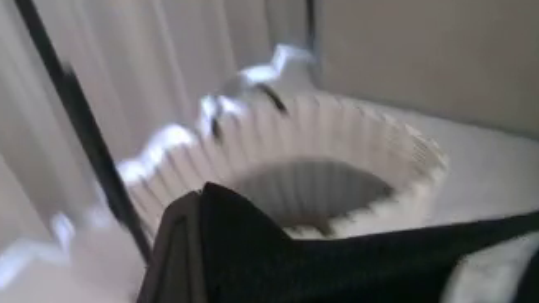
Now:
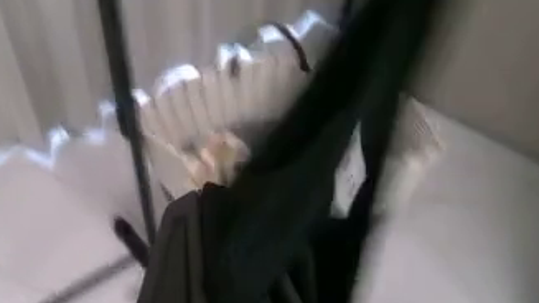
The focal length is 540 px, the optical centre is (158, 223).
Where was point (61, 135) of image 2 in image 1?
[67, 228]
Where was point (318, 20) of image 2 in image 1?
[290, 52]
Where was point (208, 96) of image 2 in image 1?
[198, 161]
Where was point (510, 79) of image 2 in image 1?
[495, 70]
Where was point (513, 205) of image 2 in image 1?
[534, 194]
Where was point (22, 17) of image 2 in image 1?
[1, 122]
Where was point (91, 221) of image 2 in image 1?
out of view
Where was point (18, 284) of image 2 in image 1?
out of view
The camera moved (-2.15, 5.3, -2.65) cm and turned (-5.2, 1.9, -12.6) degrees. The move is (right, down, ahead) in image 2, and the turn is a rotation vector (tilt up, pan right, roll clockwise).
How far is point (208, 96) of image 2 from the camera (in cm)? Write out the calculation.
In image 1: (198, 161)
Lens distortion: small
Corrected for the turn = (198, 161) rotated by (5.2, -1.9, 12.6) degrees = (199, 120)
Parallax in y = 120 - 96 = 24 px
Pixels from centre = 120 - 223 = -103 px
Depth = (focal length * move down - pixels from centre * move ahead) / parallax = (540 * 5.3 - (-103) * (-2.65)) / 24 = (2862 - 272.95) / 24 = 2589.05 / 24 = 107.9 cm
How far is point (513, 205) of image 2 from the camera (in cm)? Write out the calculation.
In image 1: (534, 194)
Lens distortion: small
Corrected for the turn = (534, 194) rotated by (5.2, -1.9, 12.6) degrees = (511, 226)
Parallax in y = 226 - 205 = 21 px
Pixels from centre = 226 - 223 = 3 px
Depth = (focal length * move down - pixels from centre * move ahead) / parallax = (540 * 5.3 - 3 * (-2.65)) / 21 = (2862 - (-7.95)) / 21 = 2869.95 / 21 = 136.7 cm
